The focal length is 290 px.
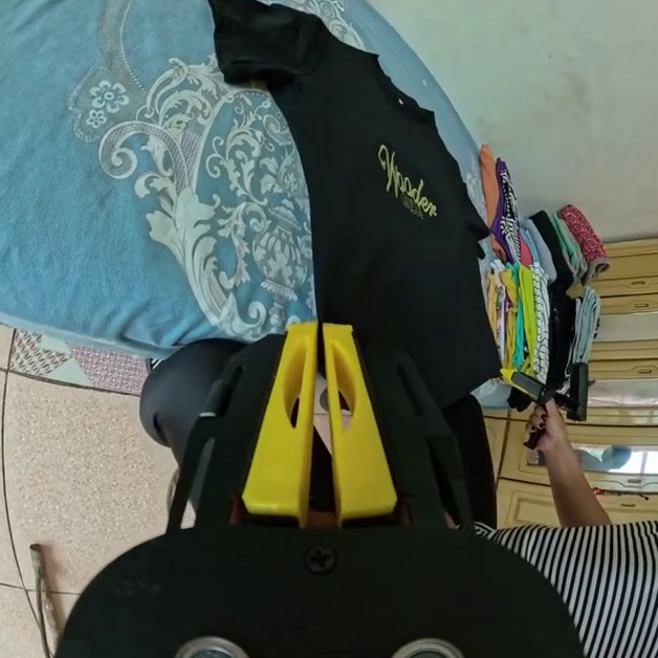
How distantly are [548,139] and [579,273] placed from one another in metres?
0.75

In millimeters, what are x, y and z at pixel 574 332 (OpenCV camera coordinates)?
(1203, 11, 1147)

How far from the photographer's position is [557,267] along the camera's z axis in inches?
51.94

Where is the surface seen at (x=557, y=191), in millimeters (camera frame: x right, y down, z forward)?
(1336, -804, 1301)

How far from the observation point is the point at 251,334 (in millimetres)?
321

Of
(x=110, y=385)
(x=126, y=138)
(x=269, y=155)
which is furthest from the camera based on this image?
(x=110, y=385)

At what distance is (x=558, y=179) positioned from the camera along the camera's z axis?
122.1cm

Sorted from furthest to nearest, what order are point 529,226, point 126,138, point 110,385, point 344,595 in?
point 529,226 → point 110,385 → point 126,138 → point 344,595

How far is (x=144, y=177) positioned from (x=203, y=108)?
0.436ft

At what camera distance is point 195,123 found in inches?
10.99

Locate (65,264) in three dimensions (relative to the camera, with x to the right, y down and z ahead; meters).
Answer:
(-0.230, -0.058, 0.191)

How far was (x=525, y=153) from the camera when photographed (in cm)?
114.1

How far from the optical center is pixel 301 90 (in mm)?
379

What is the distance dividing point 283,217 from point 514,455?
2180 millimetres

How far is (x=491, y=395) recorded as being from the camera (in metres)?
1.05

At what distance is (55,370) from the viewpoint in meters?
0.58

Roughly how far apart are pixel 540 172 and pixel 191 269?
1.78 meters

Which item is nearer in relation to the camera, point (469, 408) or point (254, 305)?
point (254, 305)

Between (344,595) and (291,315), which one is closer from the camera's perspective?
(344,595)

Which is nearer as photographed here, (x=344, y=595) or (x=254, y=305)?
(x=344, y=595)

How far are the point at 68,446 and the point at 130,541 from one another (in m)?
0.38

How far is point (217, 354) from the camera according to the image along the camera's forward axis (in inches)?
11.55

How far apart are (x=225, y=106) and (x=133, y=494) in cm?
102.1
